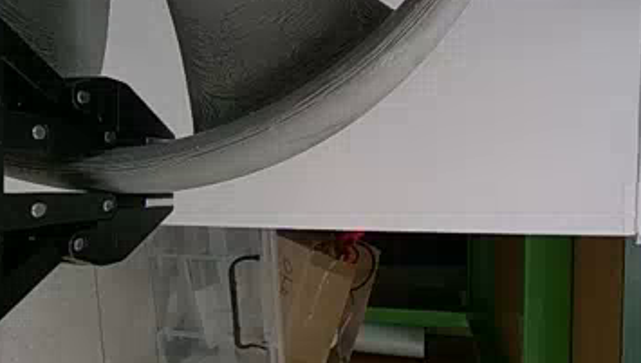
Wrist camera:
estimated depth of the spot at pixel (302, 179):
447 millimetres
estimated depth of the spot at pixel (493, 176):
396 millimetres
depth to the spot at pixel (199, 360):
873 millimetres
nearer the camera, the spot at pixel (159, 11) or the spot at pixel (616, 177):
the spot at pixel (616, 177)
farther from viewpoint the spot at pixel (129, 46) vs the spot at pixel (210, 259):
the spot at pixel (210, 259)
